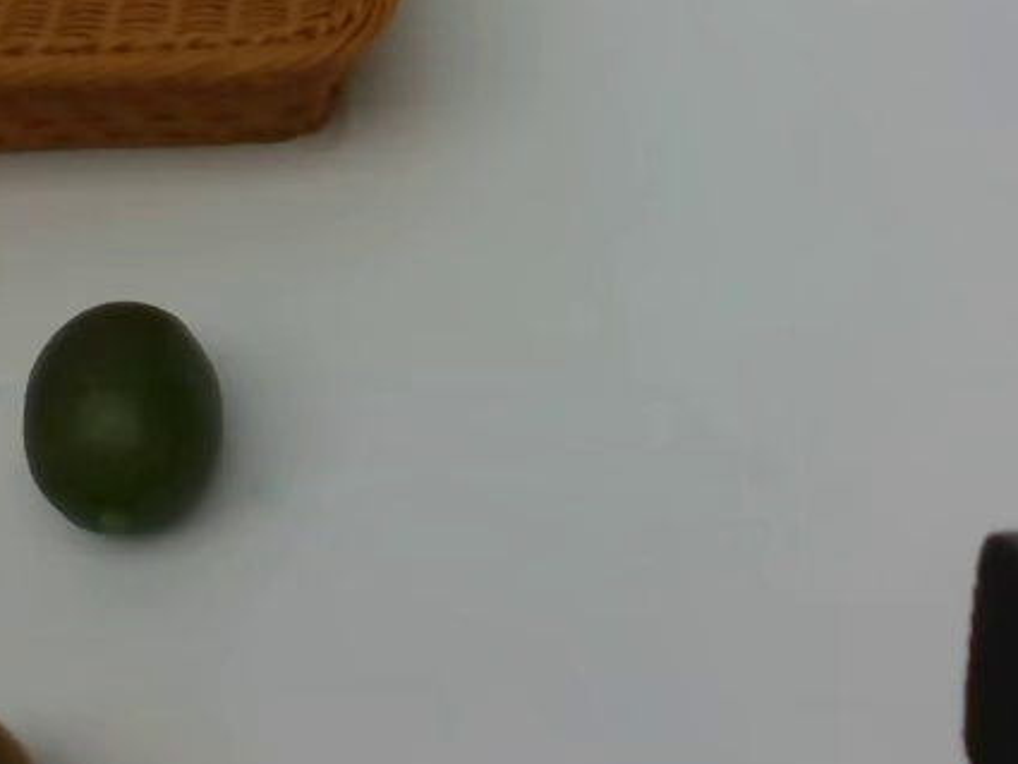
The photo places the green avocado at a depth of 40.8 centimeters.
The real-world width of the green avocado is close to 5.7 centimeters.
